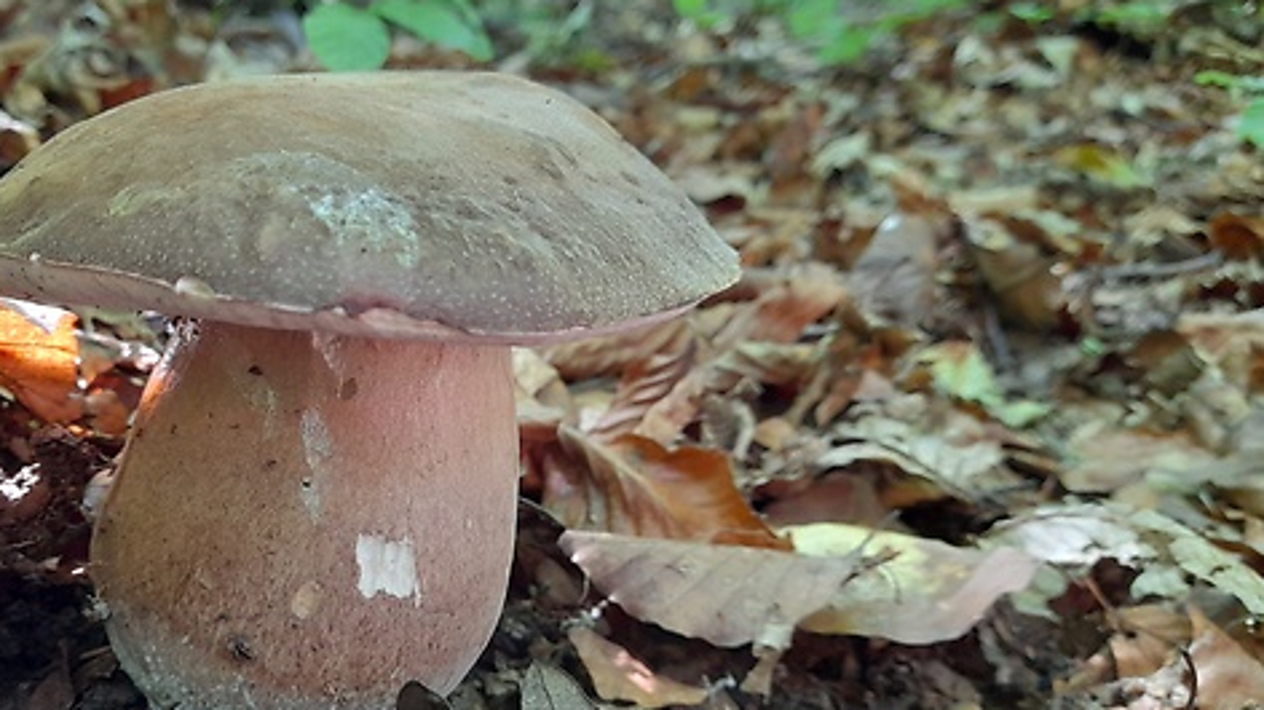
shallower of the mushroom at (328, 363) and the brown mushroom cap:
brown mushroom cap
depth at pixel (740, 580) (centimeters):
35.1
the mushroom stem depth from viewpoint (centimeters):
27.6
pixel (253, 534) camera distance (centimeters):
27.7
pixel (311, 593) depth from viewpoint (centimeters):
27.8
